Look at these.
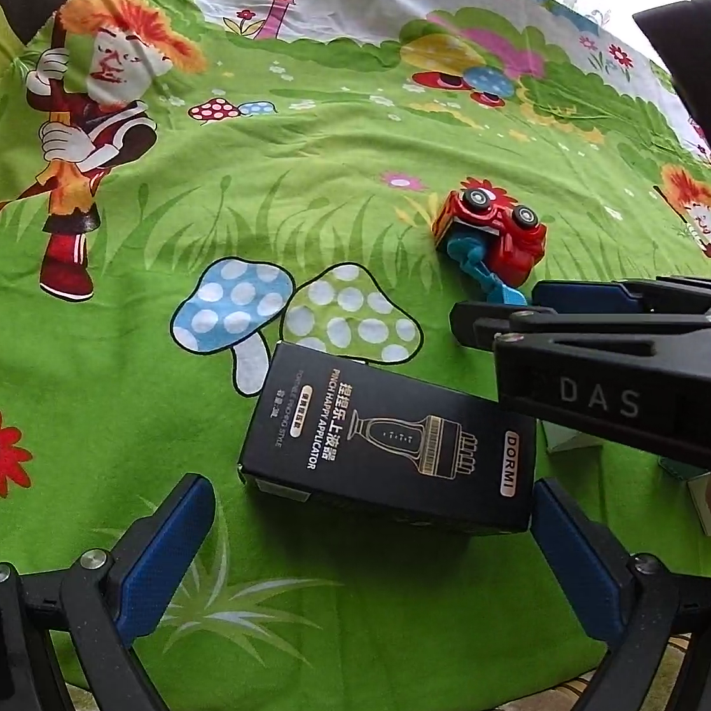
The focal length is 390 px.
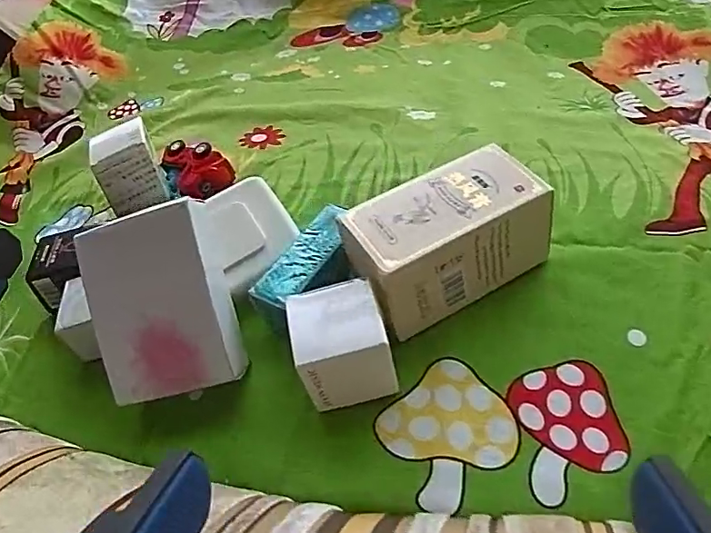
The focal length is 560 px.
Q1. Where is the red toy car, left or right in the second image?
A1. Left.

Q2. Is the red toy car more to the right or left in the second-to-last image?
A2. Right.

